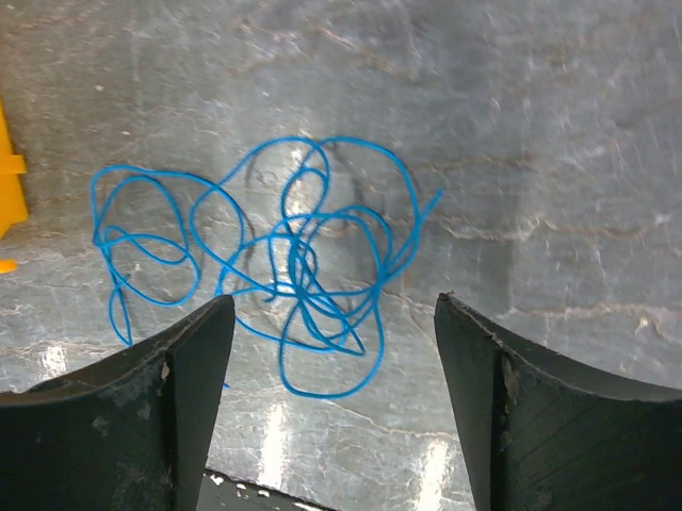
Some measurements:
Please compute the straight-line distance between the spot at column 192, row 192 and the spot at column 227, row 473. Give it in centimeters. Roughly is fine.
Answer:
Estimated: 17 centimeters.
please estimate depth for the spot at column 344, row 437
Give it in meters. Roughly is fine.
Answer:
About 0.23 meters from the camera.
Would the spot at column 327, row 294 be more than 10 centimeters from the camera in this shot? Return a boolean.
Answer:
True
